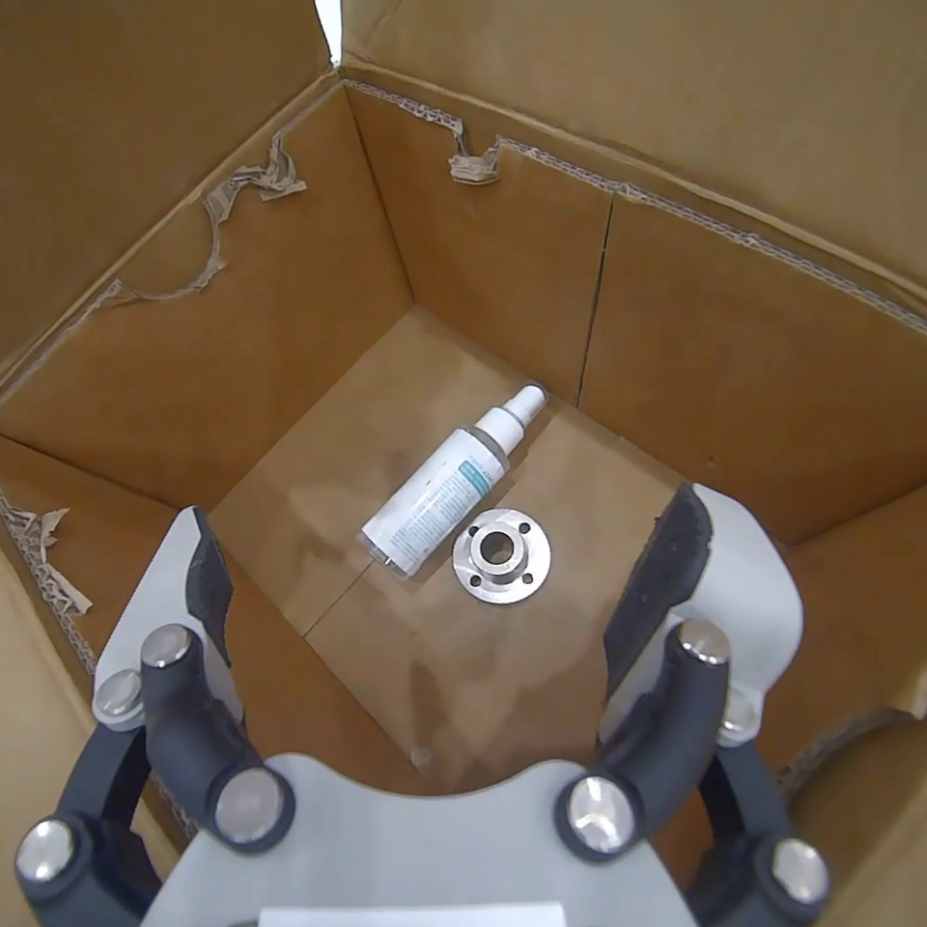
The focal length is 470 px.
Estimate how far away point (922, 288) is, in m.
0.11
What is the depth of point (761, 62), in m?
0.11
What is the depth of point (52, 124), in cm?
14.5
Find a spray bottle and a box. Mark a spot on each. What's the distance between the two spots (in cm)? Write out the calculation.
Spray bottle: pixel (444, 488), depth ≈ 25.9 cm
Box: pixel (800, 319), depth ≈ 13.9 cm
Difference across the image ≈ 12.2 cm
Depth difference = 25.9 − 13.9 = 12.0 cm
Distance = √(difference across the image² + depth difference²) = √(12.2² + 12.0²) = 17.1 cm
